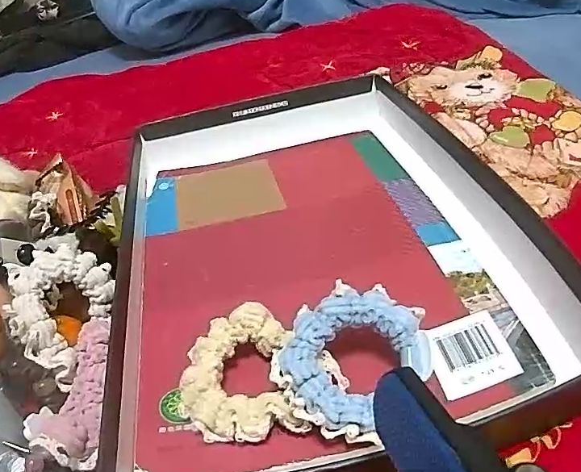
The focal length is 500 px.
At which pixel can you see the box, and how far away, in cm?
(563, 262), 21.4 cm

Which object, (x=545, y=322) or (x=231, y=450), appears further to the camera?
(x=545, y=322)

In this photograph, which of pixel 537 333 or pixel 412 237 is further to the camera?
pixel 412 237

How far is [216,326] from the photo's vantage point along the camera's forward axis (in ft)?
0.712

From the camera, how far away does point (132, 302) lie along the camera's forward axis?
245mm

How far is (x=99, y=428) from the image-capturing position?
166 mm

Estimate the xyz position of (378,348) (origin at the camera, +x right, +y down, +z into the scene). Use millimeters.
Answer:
(42, 50, 220)

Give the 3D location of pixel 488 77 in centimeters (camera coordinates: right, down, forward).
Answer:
(21.2, -15.7, 46.7)

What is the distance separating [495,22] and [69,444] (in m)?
0.786

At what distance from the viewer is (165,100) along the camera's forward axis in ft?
1.749

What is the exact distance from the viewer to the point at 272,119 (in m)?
0.400

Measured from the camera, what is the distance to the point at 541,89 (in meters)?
0.428

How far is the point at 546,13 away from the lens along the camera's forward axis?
27.74 inches

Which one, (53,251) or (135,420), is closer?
(135,420)

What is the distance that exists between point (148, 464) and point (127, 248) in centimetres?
12.4

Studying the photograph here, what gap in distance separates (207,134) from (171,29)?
0.406 m

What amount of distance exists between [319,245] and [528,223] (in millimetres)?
121

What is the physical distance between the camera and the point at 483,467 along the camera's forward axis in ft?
0.252
